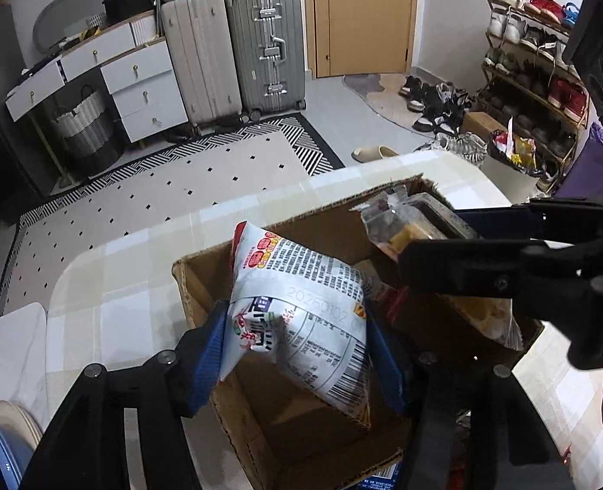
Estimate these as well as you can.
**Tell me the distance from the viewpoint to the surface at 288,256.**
Maybe 11.5 centimeters.

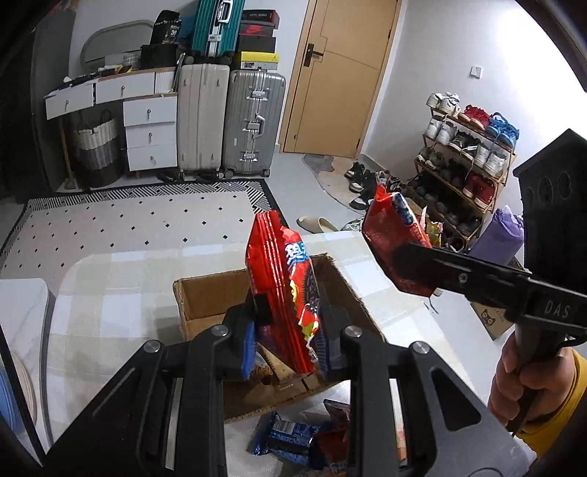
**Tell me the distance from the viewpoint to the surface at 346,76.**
Maybe 185.1 centimeters.

